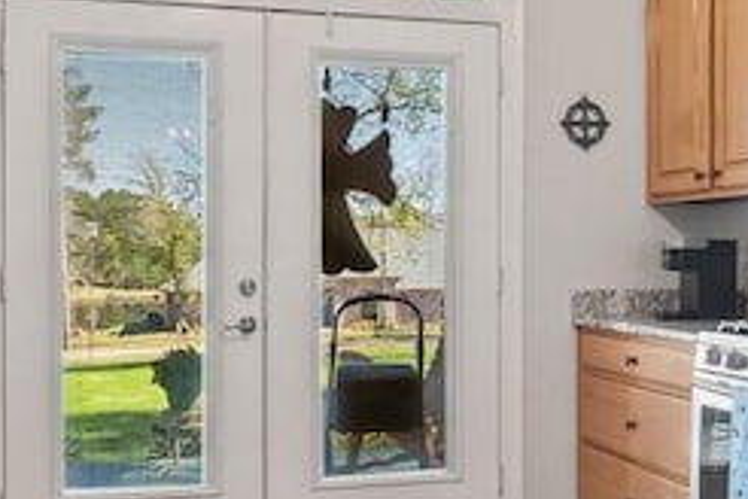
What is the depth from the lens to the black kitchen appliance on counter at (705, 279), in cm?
389.3
